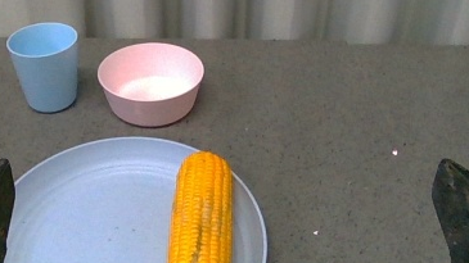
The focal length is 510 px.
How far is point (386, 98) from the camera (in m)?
0.61
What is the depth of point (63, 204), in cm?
45.8
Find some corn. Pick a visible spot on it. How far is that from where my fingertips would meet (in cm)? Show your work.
Where the fingertips would meet: at (211, 172), depth ≈ 10.0 cm
Corn: at (197, 245), depth ≈ 36.9 cm
Ahead = object depth - fingertip depth = 36.9 - 10.0 = 26.9 cm
Right of the fingertips ≈ 1.1 cm
Down from the fingertips ≈ 11.4 cm
Straight-line distance = √(ahead² + right² + down²) = √(26.9² + 1.1² + 11.4²) = 29.2 cm
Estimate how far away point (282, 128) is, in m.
0.56
